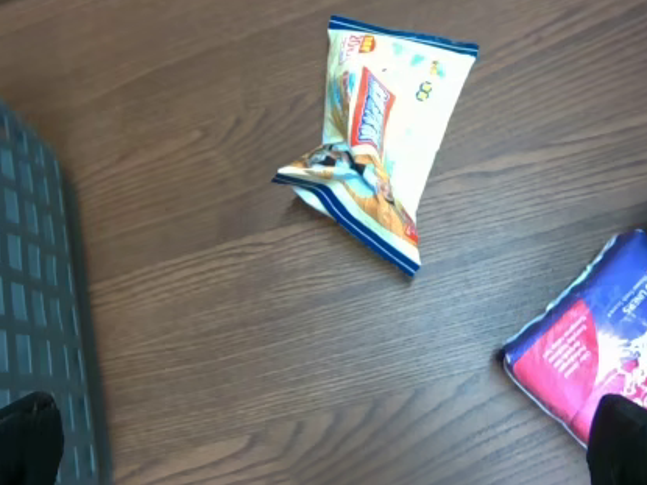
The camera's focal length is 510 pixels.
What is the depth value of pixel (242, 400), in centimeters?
Pixel (242, 400) lies at roughly 40.8 cm from the camera.

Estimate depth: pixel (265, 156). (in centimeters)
The camera is separated from pixel (265, 156) by 47.0 cm.

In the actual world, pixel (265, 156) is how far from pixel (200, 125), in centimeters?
A string stretched from pixel (265, 156) to pixel (200, 125) would measure 7.8 cm.

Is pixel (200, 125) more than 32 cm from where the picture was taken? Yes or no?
yes

